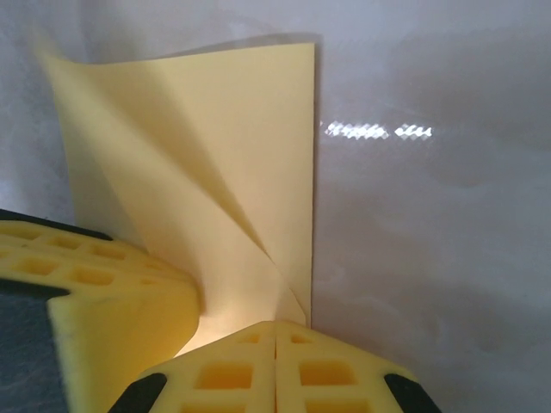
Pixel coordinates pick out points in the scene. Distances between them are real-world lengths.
Q: How far is it from pixel column 135, row 194 over to pixel column 92, row 221?
A: It's about 28 mm.
Q: Between pixel column 92, row 221 and pixel column 16, row 388, which is nearer the lens?
A: Pixel column 16, row 388 sits closer.
Q: Give me the depth of pixel column 192, row 45.
A: The camera is 82 mm from pixel column 192, row 45.
